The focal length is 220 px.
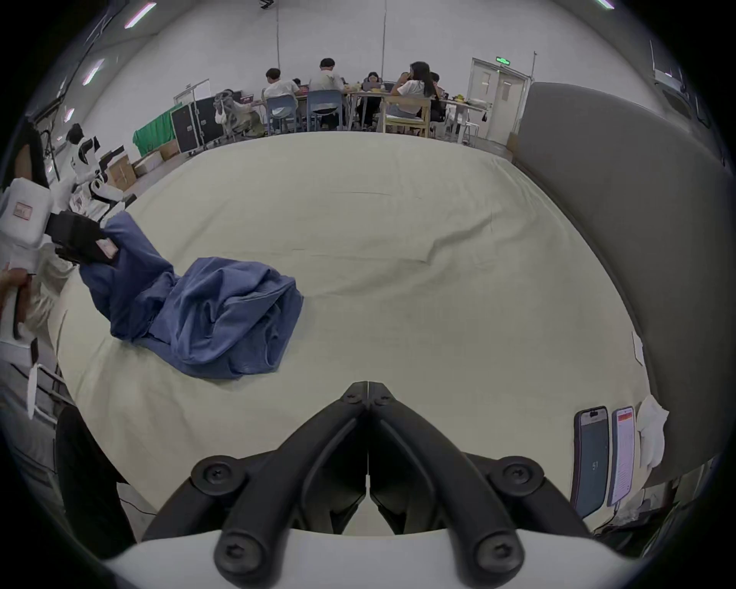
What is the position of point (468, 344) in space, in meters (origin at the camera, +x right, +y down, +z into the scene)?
(0.121, 0.059, 0.242)

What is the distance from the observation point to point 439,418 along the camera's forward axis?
7.45 inches

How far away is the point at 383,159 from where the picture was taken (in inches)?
25.18

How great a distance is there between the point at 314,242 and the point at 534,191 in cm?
83.0

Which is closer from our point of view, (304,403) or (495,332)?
(304,403)

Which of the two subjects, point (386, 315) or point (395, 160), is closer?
point (386, 315)

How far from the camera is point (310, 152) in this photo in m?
0.698

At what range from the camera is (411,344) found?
0.242 m

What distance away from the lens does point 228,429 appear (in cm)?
16.8

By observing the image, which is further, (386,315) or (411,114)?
(411,114)

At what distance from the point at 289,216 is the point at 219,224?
168mm

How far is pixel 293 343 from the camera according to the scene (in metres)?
0.236

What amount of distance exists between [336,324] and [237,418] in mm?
156

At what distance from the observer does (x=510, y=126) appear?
12.514 ft

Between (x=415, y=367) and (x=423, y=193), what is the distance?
42.5 centimetres

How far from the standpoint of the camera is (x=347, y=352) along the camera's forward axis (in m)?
0.234

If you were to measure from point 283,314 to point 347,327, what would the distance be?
0.077 m

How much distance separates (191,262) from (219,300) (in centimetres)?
21.9

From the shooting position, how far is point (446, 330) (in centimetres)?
25.4

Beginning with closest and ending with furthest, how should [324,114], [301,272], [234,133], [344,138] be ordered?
[301,272], [344,138], [324,114], [234,133]

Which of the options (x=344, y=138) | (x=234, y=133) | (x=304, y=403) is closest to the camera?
(x=304, y=403)

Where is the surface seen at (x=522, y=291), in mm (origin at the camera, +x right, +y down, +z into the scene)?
(252, -6, 300)

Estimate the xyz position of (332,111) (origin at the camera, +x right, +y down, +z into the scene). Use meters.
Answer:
(-0.471, -2.465, 2.229)
